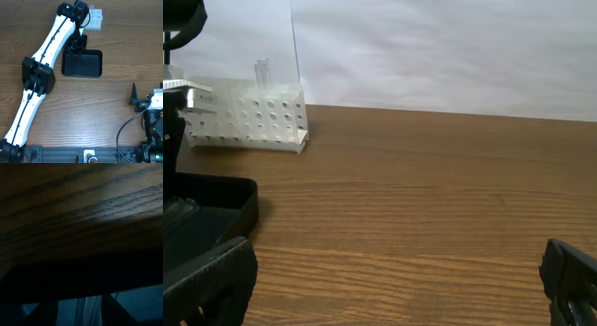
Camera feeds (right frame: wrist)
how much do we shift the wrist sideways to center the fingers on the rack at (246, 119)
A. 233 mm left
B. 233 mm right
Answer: A
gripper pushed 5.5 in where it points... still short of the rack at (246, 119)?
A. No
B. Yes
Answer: B
